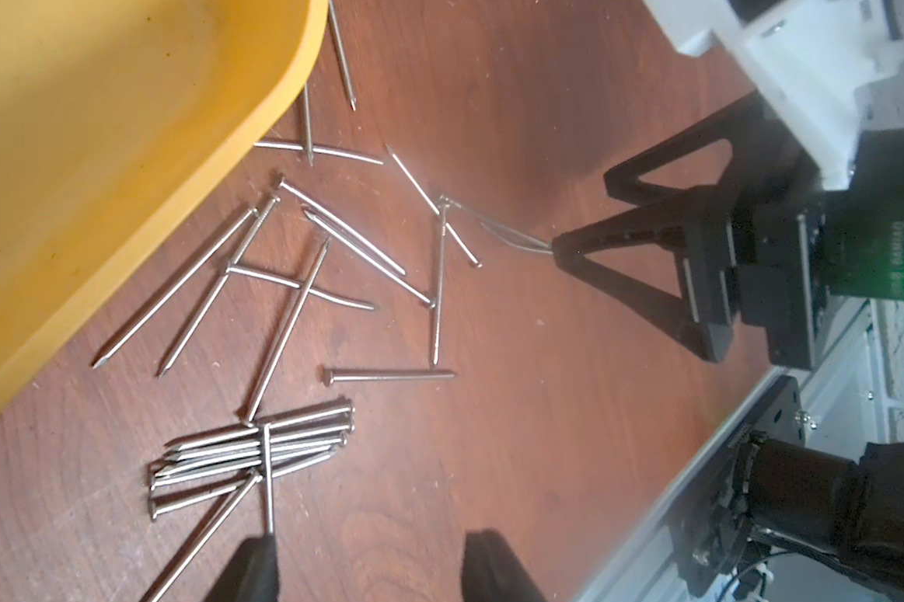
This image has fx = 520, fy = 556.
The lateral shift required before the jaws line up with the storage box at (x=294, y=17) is 0.9 in left.
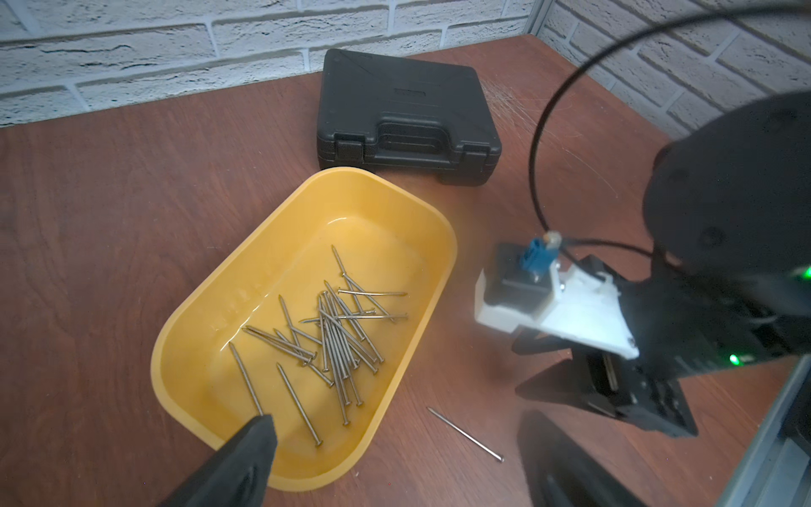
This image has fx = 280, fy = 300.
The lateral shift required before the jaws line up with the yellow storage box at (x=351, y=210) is 2.2 in left.
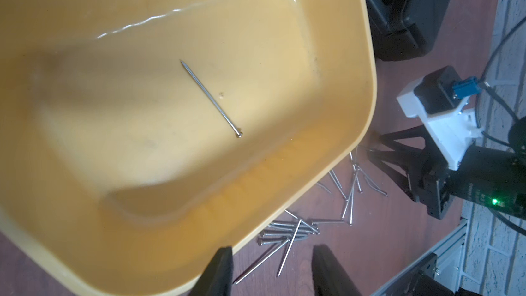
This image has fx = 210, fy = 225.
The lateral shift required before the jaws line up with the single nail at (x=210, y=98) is 2.1 in left.
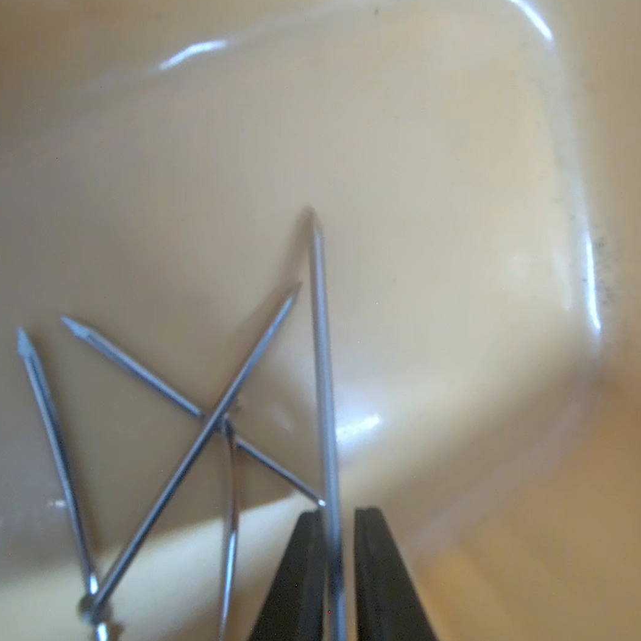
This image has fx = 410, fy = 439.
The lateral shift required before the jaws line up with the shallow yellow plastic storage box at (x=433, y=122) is 0.9 in right.
